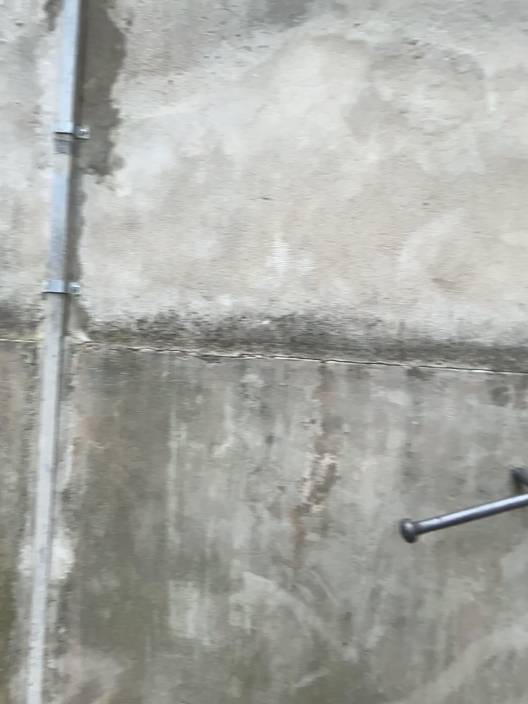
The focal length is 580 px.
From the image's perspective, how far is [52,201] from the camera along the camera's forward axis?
4.85ft

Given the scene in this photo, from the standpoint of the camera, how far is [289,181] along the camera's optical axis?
1.48 m

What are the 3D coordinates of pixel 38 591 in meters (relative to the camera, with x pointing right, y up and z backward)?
(-0.57, -0.63, -1.48)

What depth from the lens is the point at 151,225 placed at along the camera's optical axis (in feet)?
4.86

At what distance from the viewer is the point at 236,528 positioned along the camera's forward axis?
147 cm

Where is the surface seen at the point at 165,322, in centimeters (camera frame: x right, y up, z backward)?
(-25, 6, -147)

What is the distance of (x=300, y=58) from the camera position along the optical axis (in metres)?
1.47

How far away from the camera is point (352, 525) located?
4.78ft

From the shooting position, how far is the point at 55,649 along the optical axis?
1483 millimetres

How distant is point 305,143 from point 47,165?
25.7 inches

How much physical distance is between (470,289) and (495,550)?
65cm

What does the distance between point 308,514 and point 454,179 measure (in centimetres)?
92

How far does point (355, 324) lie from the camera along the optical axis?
147cm

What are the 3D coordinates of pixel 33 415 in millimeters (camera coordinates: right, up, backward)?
(-572, -177, -1453)

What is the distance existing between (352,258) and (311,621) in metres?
0.92

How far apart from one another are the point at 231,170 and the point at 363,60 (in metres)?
0.43

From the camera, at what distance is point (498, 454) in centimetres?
144

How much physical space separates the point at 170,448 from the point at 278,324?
411 mm
